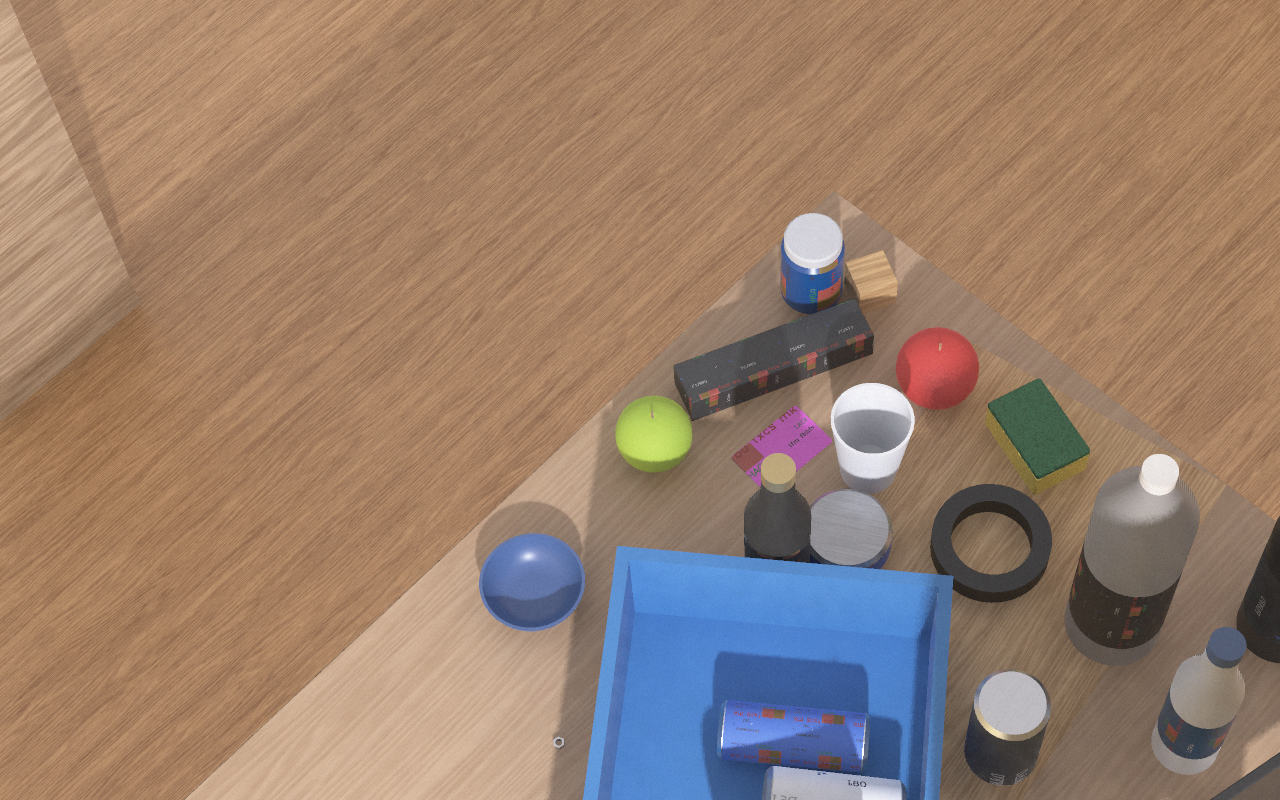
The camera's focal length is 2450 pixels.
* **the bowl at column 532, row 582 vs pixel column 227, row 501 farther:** Pixel column 227, row 501.
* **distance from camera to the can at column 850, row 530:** 229 cm.
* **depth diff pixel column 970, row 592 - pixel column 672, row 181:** -116 cm.
